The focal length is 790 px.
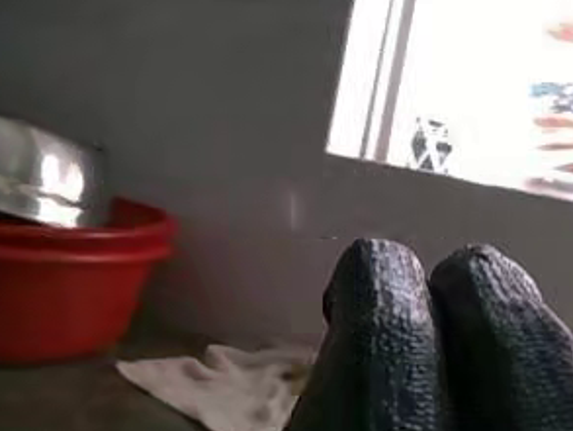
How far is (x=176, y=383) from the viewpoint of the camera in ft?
2.02

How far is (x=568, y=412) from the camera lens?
6.2cm

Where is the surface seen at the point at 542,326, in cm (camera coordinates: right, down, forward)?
(2.4, 1.0, 7.2)

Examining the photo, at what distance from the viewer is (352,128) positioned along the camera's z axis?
748 millimetres

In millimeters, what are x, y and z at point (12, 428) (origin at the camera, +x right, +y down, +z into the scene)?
(-162, 126, 493)

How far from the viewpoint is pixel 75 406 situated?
54.5 centimetres

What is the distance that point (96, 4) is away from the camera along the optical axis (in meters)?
0.87

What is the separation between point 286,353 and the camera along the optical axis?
2.253ft

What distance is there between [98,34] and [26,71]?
11.4 centimetres

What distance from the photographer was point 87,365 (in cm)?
63.5

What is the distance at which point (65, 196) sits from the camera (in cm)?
62.5

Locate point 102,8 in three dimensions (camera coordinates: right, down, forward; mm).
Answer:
(-194, -221, 862)

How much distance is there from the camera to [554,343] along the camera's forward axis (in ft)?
0.23

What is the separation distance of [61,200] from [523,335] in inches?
22.91
